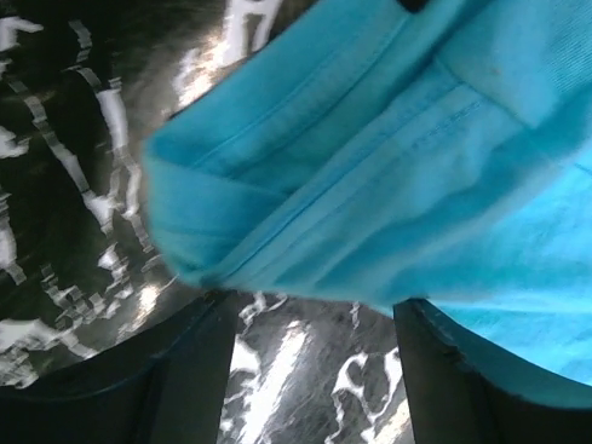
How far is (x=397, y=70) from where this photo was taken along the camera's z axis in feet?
0.39

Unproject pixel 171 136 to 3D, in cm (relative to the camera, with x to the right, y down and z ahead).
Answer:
(-3.5, -2.4, 13.6)

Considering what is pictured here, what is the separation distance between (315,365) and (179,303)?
56 mm

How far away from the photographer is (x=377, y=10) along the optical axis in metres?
0.12

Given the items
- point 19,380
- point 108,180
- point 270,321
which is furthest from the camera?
point 19,380

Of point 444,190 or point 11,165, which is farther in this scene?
point 11,165

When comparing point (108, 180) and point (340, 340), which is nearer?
point (108, 180)

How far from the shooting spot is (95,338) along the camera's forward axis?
0.593 feet

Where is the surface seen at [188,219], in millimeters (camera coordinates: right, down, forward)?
(-32, -1, 142)

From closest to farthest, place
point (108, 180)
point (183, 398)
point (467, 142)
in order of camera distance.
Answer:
1. point (183, 398)
2. point (467, 142)
3. point (108, 180)

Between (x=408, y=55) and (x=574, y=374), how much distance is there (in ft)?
0.39

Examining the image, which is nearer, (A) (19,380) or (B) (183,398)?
(B) (183,398)

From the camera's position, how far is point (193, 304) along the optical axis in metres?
0.13

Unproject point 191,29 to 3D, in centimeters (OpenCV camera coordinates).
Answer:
(-2.7, -4.9, 12.4)

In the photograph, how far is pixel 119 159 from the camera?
14.4 cm

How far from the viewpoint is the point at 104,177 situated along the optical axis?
5.79 inches

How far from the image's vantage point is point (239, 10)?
0.397 ft

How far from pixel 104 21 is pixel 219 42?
30 millimetres

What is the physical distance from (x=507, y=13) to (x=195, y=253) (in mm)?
105

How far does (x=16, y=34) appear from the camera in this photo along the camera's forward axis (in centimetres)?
12.9

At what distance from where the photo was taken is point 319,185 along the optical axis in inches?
5.10

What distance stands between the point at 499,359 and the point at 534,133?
6.1 centimetres

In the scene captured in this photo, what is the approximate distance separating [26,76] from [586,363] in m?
0.19
